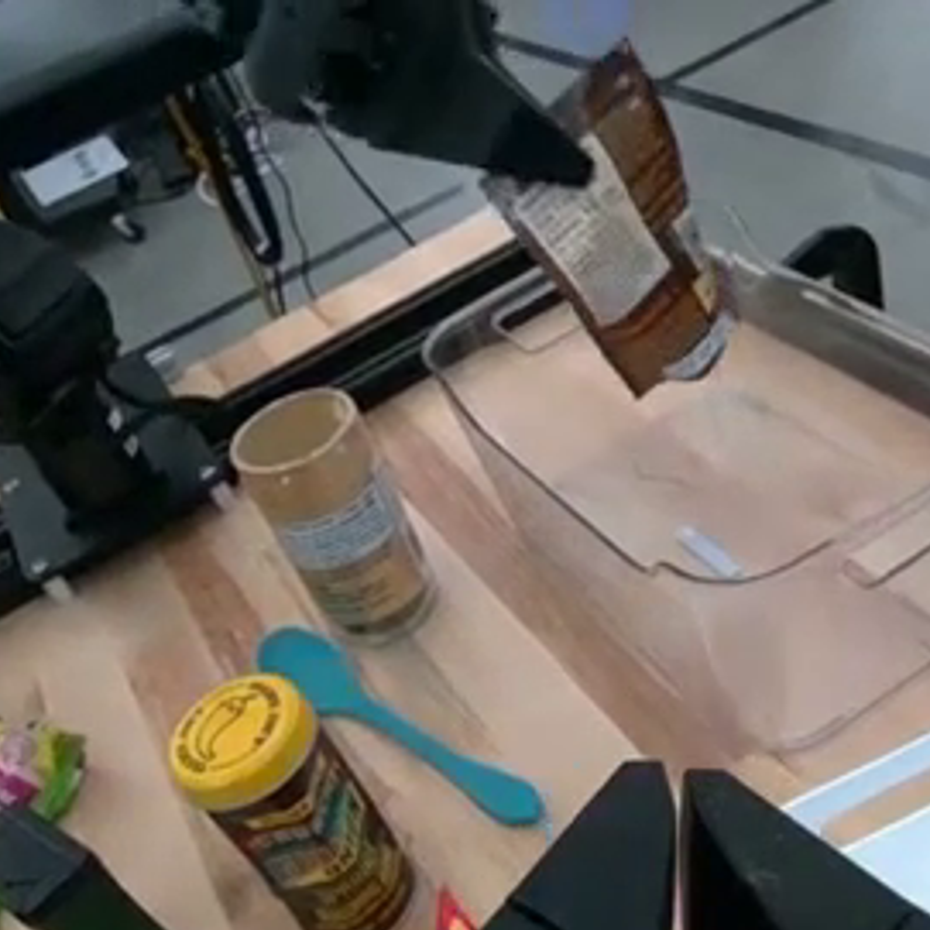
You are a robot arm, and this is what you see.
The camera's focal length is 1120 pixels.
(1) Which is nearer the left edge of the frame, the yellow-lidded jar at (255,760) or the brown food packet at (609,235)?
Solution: the yellow-lidded jar
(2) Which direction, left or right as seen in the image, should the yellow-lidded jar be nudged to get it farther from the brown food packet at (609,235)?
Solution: left
